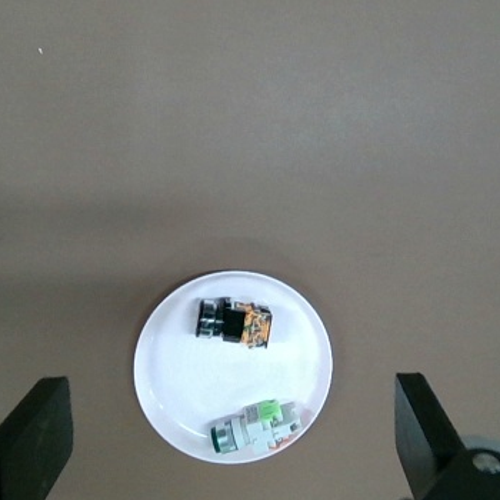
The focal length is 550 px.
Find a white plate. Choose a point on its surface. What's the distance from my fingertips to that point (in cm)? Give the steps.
Where the fingertips would meet: at (232, 386), depth ≈ 16.4 cm
White plate: at (195, 382), depth ≈ 52.4 cm
Ahead = object depth - fingertip depth = 52.4 - 16.4 = 36.0 cm
Right of the fingertips ≈ -5.9 cm
Down from the fingertips ≈ 12.7 cm
Total distance = √(ahead² + right² + down²) = √(36.0² + (-5.9)² + 12.7²) = 38.6 cm
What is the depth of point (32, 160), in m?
0.501
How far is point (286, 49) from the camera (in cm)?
51.5
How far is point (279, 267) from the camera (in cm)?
52.8
